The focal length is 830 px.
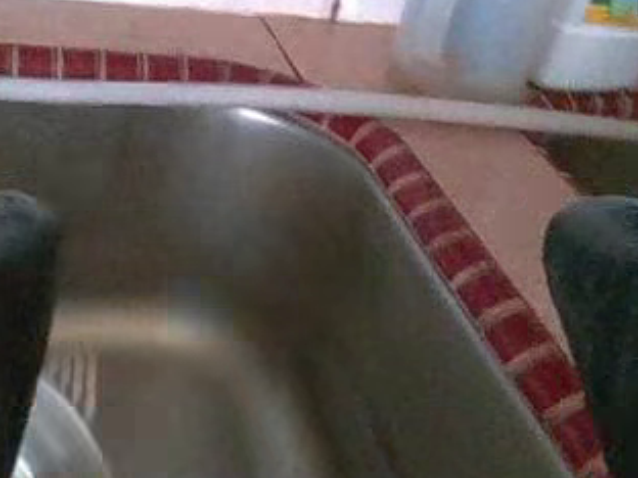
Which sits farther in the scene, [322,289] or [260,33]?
[260,33]

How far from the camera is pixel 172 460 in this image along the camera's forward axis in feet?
1.219

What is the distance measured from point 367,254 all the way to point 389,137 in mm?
54

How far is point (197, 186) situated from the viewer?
1.228ft

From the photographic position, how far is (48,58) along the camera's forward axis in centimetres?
34.7

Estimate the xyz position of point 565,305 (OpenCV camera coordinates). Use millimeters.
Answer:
(29, 8, 103)

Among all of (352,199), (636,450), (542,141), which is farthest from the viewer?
(542,141)

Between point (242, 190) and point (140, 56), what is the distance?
3.07 inches

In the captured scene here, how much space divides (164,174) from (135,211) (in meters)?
0.024

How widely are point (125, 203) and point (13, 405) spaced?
299mm

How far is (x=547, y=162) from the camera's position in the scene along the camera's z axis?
0.368 m

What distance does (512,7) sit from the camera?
1.184 feet

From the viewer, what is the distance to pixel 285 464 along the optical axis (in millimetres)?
371

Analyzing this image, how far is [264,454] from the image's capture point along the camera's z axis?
1.237ft

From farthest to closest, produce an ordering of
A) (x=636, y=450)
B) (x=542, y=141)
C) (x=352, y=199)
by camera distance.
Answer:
1. (x=542, y=141)
2. (x=352, y=199)
3. (x=636, y=450)

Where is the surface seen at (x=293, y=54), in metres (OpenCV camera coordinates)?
(-0.013, -0.092, 0.405)

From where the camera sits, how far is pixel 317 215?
0.359m

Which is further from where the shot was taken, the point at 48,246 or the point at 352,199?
the point at 352,199

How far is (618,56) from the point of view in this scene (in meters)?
0.430

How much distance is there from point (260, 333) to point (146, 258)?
66mm

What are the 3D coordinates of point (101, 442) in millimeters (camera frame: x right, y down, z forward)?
(-97, 90, 367)

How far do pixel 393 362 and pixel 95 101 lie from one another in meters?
0.161
